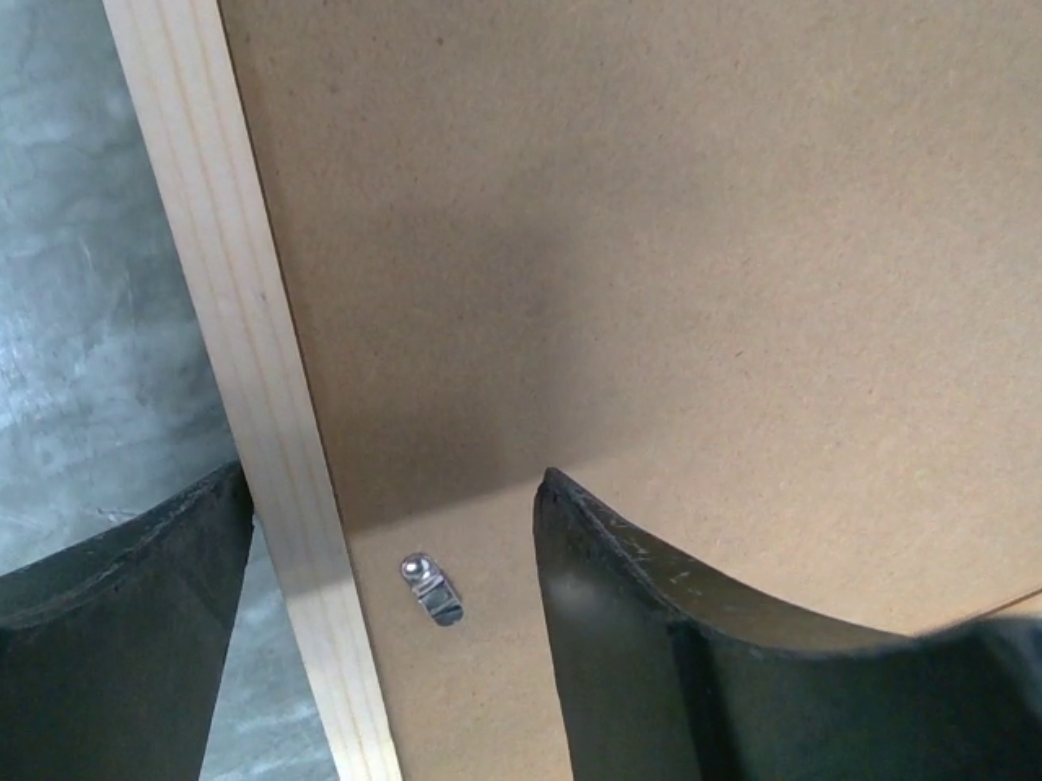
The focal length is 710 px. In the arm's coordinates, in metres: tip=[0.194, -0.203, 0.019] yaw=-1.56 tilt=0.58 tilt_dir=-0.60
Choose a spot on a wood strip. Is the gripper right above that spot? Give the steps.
Wood strip: pixel (170, 39)
Going straight down, the gripper lands at: (384, 466)
Gap right in the picture ≈ -0.034 m
Gap up in the picture ≈ 0.082 m
Picture right, in the arm's axes = (cos(yaw), sin(yaw)) = (cos(-1.56), sin(-1.56)) = (0.011, -1.000)
Picture up, in the arm's axes = (-sin(yaw), cos(yaw)) = (1.000, 0.011)
Move = gap right × picture right + gap up × picture up = -0.034 × (0.011, -1.000) + 0.082 × (1.000, 0.011) = (0.082, 0.035) m
Target = tip + move = (0.194, -0.203) + (0.082, 0.035) = (0.276, -0.168) m
Distance to move = √(0.082² + 0.035²) = 0.089 m
Lined up (within 0.02 m)? 0.089 ≥ 0.02, so no
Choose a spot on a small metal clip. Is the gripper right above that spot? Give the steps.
Small metal clip: pixel (424, 576)
Going straight down, the gripper lands at: (384, 466)
Gap right in the picture ≈ 0.010 m
Gap up in the picture ≈ -0.032 m
Picture right, in the arm's axes = (cos(yaw), sin(yaw)) = (cos(-1.56), sin(-1.56)) = (0.011, -1.000)
Picture up, in the arm's axes = (-sin(yaw), cos(yaw)) = (1.000, 0.011)
Move = gap right × picture right + gap up × picture up = 0.010 × (0.011, -1.000) + (-0.032) × (1.000, 0.011) = (-0.032, -0.010) m
Target = tip + move = (0.194, -0.203) + (-0.032, -0.010) = (0.162, -0.213) m
Distance to move = √((-0.032)² + (-0.010)²) = 0.034 m
Lined up (within 0.02 m)? 0.034 ≥ 0.02, so no
